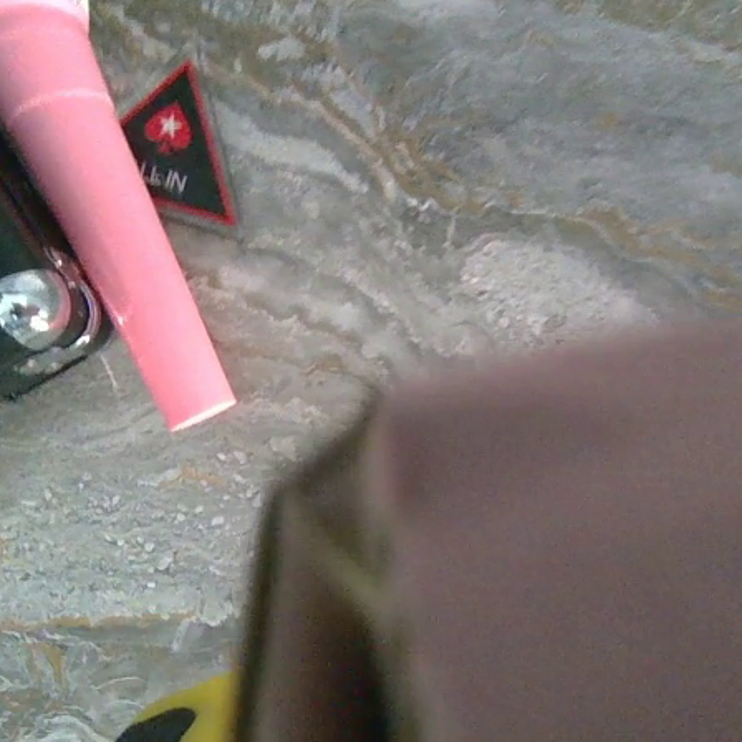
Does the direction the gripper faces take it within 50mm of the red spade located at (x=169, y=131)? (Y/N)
N.
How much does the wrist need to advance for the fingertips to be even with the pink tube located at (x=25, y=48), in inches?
~5.4in.
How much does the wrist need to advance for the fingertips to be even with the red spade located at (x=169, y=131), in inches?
~6.6in.
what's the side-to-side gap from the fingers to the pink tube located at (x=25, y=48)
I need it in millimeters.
Left: 121mm.
